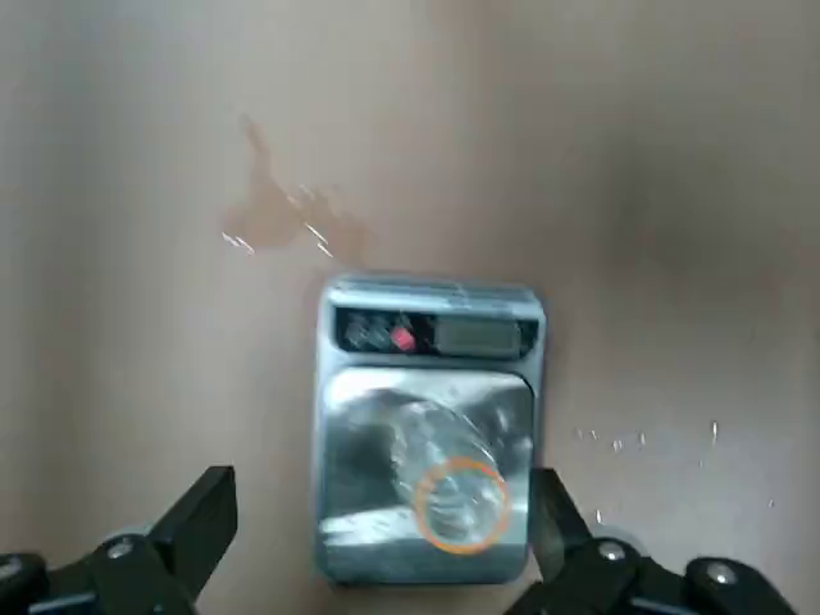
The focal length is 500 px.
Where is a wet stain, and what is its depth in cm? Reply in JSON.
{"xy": [276, 212], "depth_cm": 35.1}
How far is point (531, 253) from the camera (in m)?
0.365
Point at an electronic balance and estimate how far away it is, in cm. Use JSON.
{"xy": [436, 336], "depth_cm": 33.7}
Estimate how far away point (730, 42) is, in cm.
37.3
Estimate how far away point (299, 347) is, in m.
0.355
